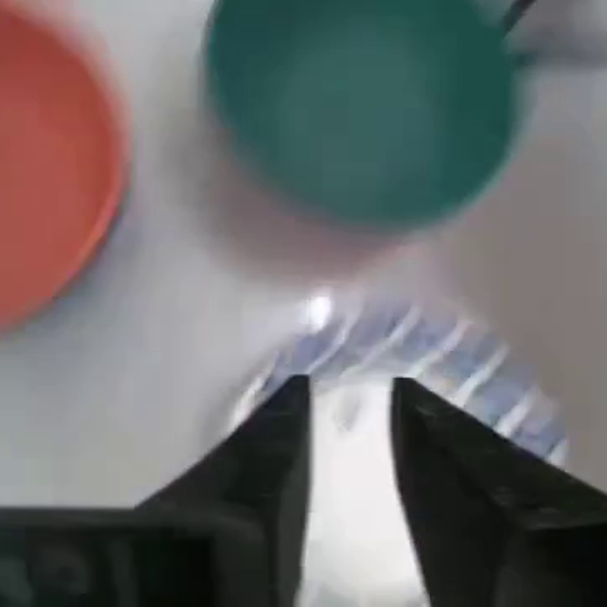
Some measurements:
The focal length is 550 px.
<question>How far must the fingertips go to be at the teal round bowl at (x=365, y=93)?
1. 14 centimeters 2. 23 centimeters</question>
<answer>2. 23 centimeters</answer>
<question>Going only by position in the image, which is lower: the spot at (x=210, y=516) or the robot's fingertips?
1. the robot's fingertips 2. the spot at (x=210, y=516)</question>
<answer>2. the spot at (x=210, y=516)</answer>
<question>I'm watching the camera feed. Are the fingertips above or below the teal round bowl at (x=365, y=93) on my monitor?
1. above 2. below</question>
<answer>2. below</answer>
